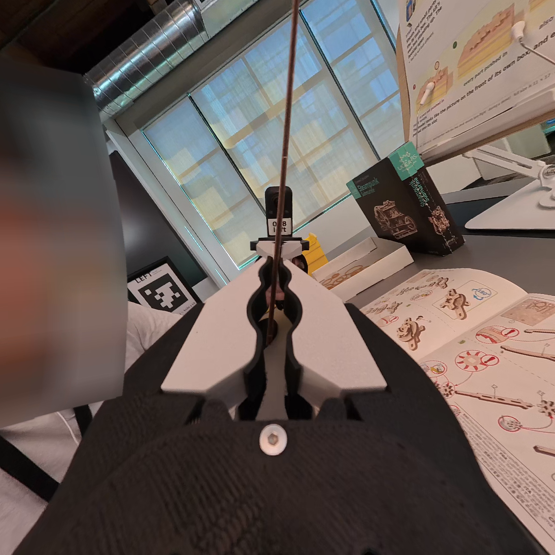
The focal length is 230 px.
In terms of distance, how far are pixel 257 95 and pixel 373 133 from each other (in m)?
1.483

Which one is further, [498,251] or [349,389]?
[498,251]

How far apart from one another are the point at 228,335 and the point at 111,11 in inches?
140.82

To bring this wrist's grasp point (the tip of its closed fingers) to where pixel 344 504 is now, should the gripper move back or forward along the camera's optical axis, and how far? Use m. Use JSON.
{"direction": "back", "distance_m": 0.112}

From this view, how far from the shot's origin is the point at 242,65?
2746mm

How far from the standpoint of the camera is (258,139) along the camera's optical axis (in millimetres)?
2903

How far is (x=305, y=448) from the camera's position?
0.049 m

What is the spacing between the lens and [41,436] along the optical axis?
264 mm

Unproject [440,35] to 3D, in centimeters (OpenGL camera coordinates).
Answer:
(20.7, 30.7, -29.6)

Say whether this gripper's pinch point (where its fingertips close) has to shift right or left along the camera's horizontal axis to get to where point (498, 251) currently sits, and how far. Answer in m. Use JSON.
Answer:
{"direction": "right", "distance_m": 0.274}

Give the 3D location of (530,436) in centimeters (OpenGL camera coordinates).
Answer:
(14.1, -8.9, -13.0)

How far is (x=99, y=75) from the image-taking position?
2027mm

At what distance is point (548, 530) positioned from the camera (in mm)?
102

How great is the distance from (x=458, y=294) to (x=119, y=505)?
29.1 centimetres

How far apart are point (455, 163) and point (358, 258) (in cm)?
333.1

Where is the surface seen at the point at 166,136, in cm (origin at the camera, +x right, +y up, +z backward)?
(-137.6, 174.7, -287.5)

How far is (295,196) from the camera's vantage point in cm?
302.6

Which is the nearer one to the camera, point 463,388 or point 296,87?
point 463,388

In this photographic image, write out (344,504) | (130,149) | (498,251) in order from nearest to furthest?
(344,504) → (498,251) → (130,149)

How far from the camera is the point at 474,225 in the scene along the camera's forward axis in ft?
1.218

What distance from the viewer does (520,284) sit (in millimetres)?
224

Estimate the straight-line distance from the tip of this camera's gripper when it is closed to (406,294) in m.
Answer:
0.228

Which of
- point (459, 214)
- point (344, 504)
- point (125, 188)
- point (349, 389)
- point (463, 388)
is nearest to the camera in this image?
point (344, 504)

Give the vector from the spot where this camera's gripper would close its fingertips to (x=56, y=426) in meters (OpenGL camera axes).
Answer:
(-0.262, -0.190, -0.124)

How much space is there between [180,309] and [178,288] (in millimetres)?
94

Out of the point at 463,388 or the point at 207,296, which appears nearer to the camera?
the point at 463,388
